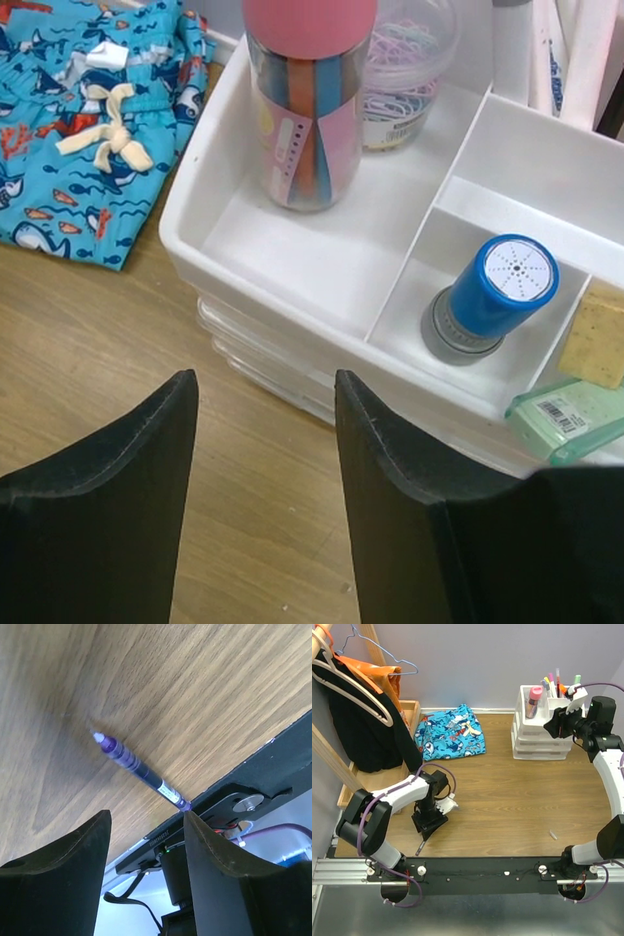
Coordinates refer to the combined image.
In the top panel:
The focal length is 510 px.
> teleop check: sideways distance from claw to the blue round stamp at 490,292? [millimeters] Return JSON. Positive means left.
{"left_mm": -72}
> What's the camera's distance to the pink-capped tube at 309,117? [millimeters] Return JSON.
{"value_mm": 184}
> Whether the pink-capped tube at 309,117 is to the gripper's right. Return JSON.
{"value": true}
